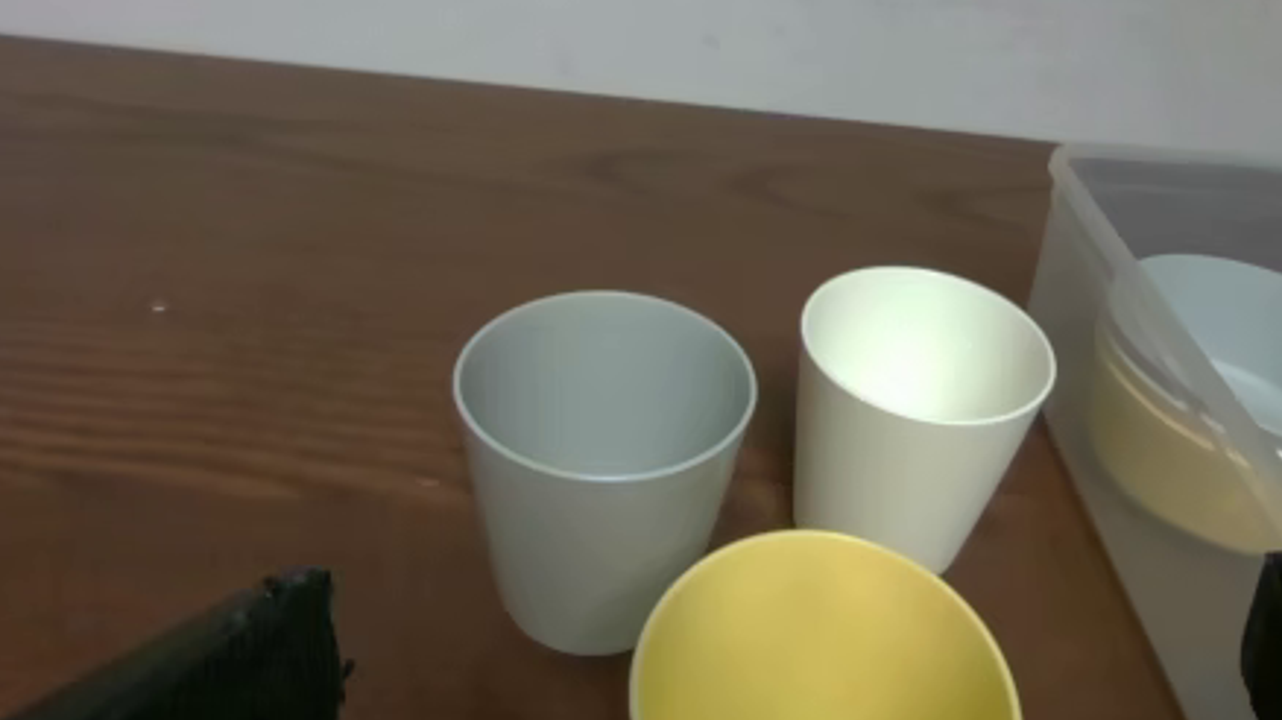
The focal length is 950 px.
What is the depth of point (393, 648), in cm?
26.8
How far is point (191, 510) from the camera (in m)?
0.297
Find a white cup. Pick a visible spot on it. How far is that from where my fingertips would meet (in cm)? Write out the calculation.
Where the fingertips would meet: at (765, 611), depth ≈ 9.5 cm
White cup: at (926, 358), depth ≈ 32.1 cm
Forward = object depth - fingertip depth = 32.1 - 9.5 = 22.6 cm
Right of the fingertips ≈ 5.2 cm
Down from the fingertips ≈ -0.5 cm
Straight-line distance = √(forward² + right² + down²) = √(22.6² + 5.2² + (-0.5)²) = 23.2 cm
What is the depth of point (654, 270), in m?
0.446
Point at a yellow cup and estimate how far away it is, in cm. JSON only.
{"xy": [821, 683], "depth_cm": 22.6}
